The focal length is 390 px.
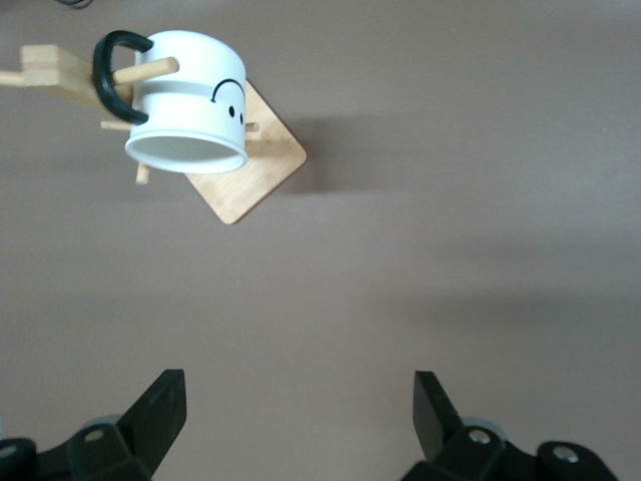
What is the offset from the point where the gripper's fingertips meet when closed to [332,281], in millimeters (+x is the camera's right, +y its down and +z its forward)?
(23, -9, 407)

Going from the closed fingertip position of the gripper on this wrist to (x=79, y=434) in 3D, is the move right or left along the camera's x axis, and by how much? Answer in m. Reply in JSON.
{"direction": "left", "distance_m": 0.057}

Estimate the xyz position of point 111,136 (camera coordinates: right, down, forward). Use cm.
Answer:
(-33.4, -17.0, 60.8)

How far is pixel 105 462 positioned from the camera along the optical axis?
9.5 cm

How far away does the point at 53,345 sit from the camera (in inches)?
25.58

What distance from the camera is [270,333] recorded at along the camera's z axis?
591mm

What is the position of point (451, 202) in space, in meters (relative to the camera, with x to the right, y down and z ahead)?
(0.177, -0.058, 0.538)

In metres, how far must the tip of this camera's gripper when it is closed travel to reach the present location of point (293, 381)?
0.45

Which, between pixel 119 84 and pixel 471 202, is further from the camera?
pixel 471 202

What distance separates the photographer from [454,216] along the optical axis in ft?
1.77

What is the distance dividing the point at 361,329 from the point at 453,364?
140 mm

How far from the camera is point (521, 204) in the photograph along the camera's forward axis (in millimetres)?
525

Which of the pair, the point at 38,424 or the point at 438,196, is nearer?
the point at 438,196

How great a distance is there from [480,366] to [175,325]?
464 mm

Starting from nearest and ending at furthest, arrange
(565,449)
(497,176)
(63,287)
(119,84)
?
(565,449) → (119,84) → (497,176) → (63,287)

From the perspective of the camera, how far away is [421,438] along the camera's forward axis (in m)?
0.14

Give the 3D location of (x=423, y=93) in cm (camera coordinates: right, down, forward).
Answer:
(13.7, -20.8, 53.3)

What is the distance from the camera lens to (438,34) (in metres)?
0.52

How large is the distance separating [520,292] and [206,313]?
1.512 ft

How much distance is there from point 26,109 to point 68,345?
1.287ft

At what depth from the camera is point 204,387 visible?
0.61 meters

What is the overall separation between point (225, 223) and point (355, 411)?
343mm

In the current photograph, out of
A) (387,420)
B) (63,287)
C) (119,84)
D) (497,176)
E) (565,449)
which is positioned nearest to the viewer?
(565,449)

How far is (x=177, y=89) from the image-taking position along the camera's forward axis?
0.923ft

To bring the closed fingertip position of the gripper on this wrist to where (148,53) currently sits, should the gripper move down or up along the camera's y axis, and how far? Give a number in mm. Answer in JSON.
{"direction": "up", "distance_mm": 204}

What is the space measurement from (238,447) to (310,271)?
12.14 inches

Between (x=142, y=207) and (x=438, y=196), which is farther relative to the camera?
(x=142, y=207)
